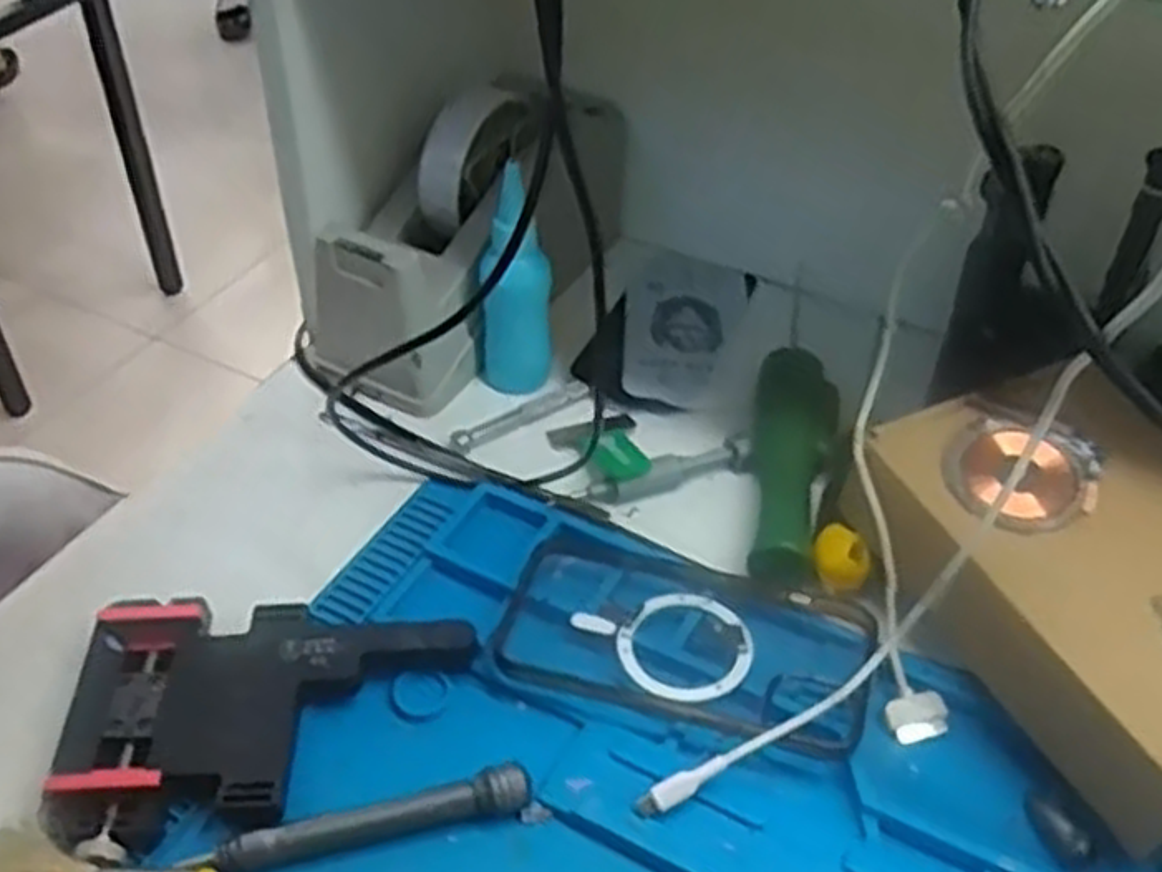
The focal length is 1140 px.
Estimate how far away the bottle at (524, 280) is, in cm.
56.9
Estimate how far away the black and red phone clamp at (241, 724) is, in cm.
44.1
